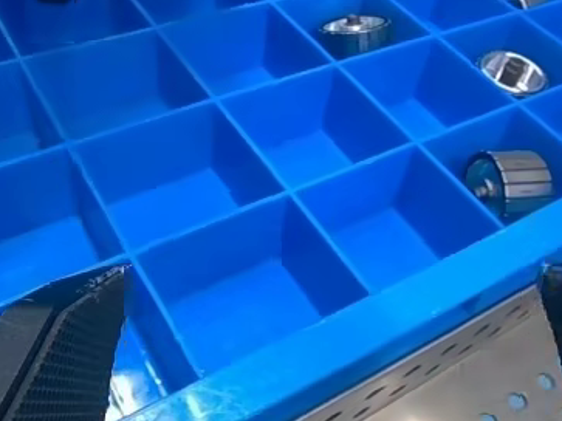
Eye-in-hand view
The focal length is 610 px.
When you look at this picture and think about how far things are from the camera, which would you say is nearer, point [265, 245] or point [147, 58]?
A: point [265, 245]
B: point [147, 58]
Answer:
A
In terms of distance from the camera, does point [474, 186] exceed point [508, 61]?
A: Yes
B: No
Answer:
B
Estimate how far point [132, 115] lies from point [550, 106] in the physical scene.
A: 0.51m
B: 0.19m
C: 0.31m
Answer:
B
Is point [132, 115] nearer than 0.2m to the camera or not?
A: Yes
B: No
Answer:
B
Work out how far point [178, 280] is from point [474, 186].
A: 0.21m
B: 0.07m
C: 0.13m
Answer:
C
What is the distance between the camera and point [178, 280]?
A: 0.44m
B: 0.21m
C: 0.30m
D: 0.64m
Answer:
B
